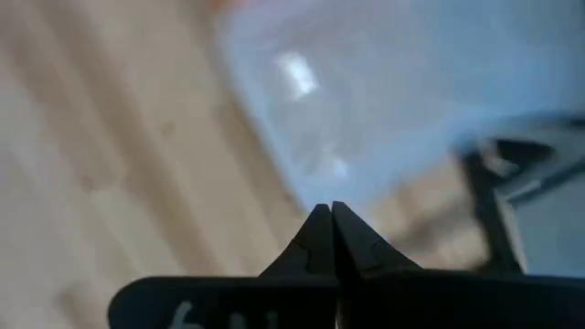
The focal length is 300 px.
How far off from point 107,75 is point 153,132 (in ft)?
0.224

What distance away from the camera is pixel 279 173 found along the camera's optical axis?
1.082 ft

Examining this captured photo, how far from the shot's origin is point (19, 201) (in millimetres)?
295

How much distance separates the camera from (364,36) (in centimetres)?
30.9

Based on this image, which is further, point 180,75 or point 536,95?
point 536,95

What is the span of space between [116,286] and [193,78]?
9.58 inches

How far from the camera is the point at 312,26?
30.3 cm

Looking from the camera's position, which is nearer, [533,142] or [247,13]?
[247,13]

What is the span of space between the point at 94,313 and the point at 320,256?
14.73 inches

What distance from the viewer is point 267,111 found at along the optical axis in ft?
1.033

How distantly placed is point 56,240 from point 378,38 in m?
0.401

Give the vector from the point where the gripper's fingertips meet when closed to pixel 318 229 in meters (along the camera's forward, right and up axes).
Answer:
(-0.028, -0.005, 0.001)

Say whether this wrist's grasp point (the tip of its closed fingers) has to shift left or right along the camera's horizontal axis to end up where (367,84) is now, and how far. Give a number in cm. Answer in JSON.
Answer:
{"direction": "right", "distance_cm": 6.7}

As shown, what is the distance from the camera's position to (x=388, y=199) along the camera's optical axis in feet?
1.147

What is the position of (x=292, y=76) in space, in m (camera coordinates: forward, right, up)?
(0.309, -0.005, 0.094)

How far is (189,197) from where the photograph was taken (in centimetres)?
32.0

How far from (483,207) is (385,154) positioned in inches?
6.03

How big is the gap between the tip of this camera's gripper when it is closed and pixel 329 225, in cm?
2.5

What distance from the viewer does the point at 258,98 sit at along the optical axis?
0.312 metres

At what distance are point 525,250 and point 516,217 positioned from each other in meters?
0.046

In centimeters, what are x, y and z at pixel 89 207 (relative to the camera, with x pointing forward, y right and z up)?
(30.6, -21.7, -4.4)

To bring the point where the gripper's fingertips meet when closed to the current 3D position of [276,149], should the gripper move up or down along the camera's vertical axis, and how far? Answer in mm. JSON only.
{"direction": "up", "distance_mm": 37}

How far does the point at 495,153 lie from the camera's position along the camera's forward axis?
358 mm

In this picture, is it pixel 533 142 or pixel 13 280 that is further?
pixel 533 142

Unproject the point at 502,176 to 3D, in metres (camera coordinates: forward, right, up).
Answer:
(0.364, 0.255, -0.013)
